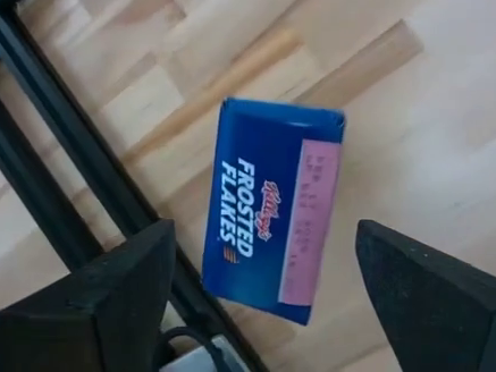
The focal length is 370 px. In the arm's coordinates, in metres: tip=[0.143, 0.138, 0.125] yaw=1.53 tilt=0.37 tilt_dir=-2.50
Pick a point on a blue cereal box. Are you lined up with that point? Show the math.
Blue cereal box: at (279, 138)
Where the gripper would land: (275, 223)
Offset right in the picture ≈ 0.002 m
Offset up in the picture ≈ 0.029 m
Picture right, in the arm's axes = (cos(yaw), sin(yaw)) = (cos(1.53), sin(1.53)) = (0.041, 0.999)
Picture up, in the arm's axes = (-sin(yaw), cos(yaw)) = (-0.999, 0.041)
Move = offset right × picture right + offset up × picture up = 0.002 × (0.041, 0.999) + 0.029 × (-0.999, 0.041) = (-0.029, 0.003) m
New position = tip + move = (0.143, 0.138) + (-0.029, 0.003) = (0.114, 0.141) m
Length of the move = √((-0.029)² + 0.003²) = 0.029 m
Lined up (within 0.02 m)? 0.029 ≥ 0.02, so no
